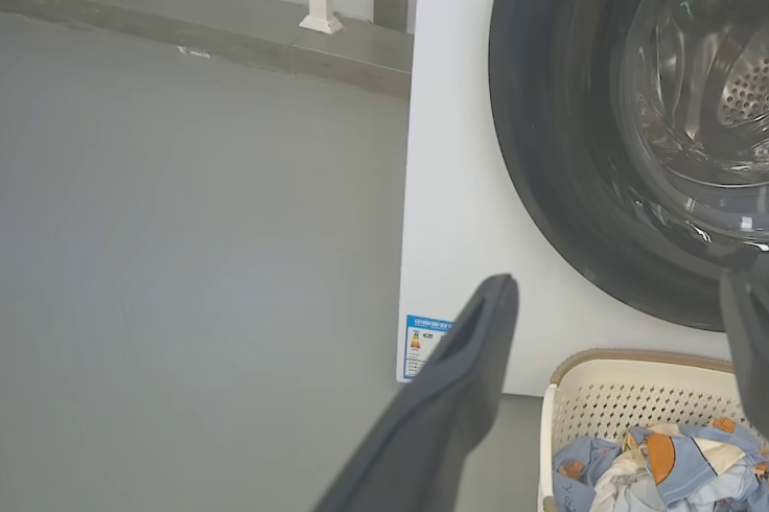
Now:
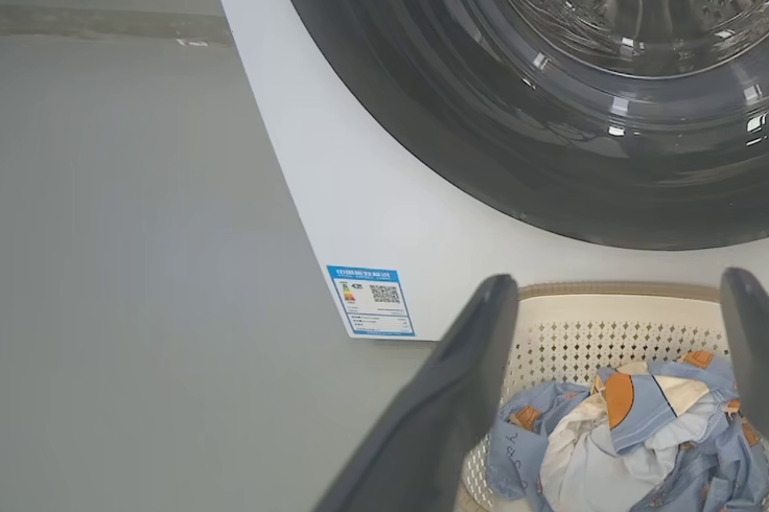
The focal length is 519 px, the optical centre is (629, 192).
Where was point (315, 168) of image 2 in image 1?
[435, 230]
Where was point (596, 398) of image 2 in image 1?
[631, 454]
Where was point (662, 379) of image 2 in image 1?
[701, 442]
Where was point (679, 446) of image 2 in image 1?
[716, 502]
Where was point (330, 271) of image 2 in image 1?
[408, 320]
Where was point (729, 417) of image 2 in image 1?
[758, 478]
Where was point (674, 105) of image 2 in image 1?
[745, 212]
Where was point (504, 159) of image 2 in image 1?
[617, 245]
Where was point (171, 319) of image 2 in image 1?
[202, 349]
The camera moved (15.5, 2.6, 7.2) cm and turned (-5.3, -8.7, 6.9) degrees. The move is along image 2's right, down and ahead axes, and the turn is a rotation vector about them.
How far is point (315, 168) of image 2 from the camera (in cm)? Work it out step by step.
Same point in image 1: (435, 230)
Lens distortion: small
Without the rotation = (435, 230) rotated by (5.3, 8.7, -6.9) degrees = (524, 199)
Parallax in x = 524 - 315 = 209 px
Pixels from centre = 524 - 629 = -105 px
Depth = (focal length * move right - pixels from centre * move ahead) / parallax = (519 * 15.5 - (-105) * 7.2) / 209 = (8044.5 - (-756)) / 209 = 8800.5 / 209 = 42.1 cm
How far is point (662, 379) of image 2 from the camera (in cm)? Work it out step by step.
Same point in image 1: (701, 442)
Lens distortion: small
Without the rotation = (701, 442) rotated by (5.3, 8.7, -6.9) degrees = (806, 378)
Parallax in x = 806 - 662 = 144 px
Pixels from centre = 806 - 629 = 177 px
Depth = (focal length * move right - pixels from centre * move ahead) / parallax = (519 * 15.5 - 177 * 7.2) / 144 = (8044.5 - 1274.4) / 144 = 6770.1 / 144 = 47.0 cm
